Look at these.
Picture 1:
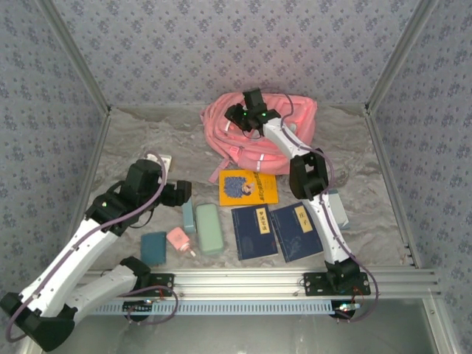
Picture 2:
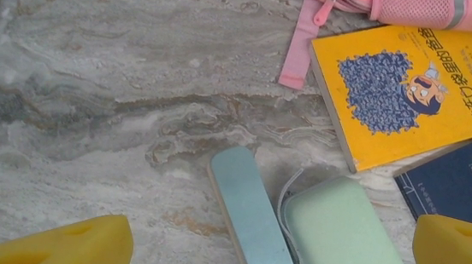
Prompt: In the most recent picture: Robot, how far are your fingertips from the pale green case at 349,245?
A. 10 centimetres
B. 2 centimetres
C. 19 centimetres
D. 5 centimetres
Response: C

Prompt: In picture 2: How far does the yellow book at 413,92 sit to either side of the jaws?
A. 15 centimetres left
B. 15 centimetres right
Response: B

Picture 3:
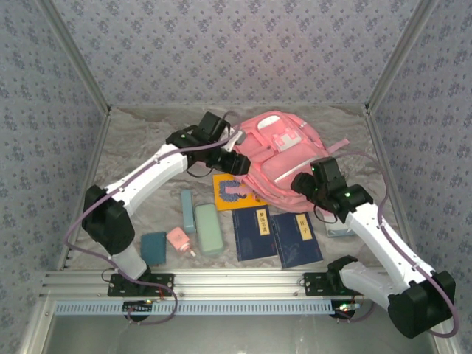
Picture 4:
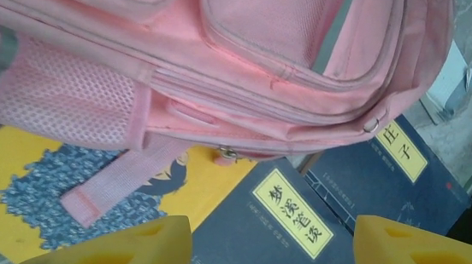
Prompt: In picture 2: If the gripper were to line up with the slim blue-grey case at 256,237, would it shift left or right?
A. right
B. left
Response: B

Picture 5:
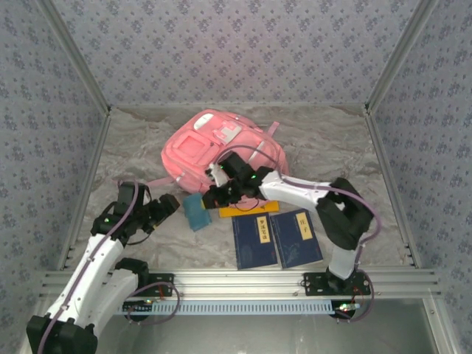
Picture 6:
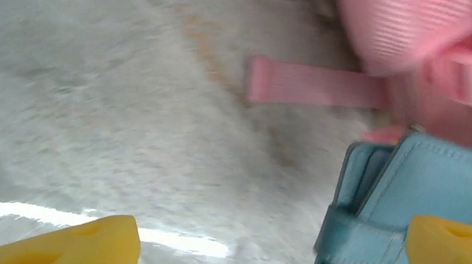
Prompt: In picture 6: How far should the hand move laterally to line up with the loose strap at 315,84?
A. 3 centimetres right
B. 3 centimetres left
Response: A

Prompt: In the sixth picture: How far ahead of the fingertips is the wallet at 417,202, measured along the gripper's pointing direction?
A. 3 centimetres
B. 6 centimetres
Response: A

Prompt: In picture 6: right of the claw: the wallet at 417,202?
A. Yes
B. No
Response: A

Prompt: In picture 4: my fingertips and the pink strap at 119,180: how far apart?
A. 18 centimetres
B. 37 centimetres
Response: A

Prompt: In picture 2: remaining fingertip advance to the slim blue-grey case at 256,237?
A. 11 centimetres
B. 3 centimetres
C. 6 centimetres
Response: A

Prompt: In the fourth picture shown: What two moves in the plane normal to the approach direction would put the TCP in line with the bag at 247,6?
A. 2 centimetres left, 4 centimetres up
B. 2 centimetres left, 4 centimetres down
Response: A

